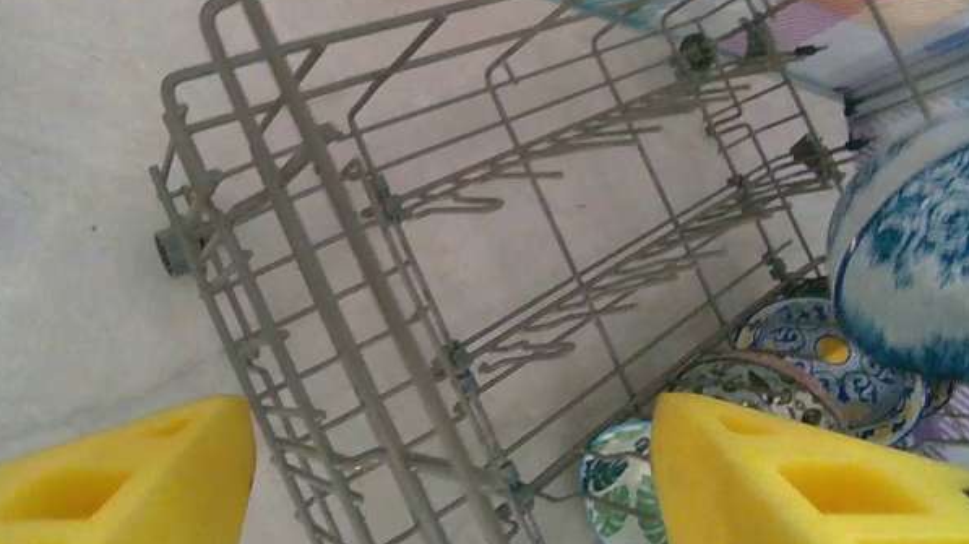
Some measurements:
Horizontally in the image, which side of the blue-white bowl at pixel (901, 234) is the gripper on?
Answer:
left
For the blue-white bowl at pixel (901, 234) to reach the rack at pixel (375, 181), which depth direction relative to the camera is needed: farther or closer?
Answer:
farther
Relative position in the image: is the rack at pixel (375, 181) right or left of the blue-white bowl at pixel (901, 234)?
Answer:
left
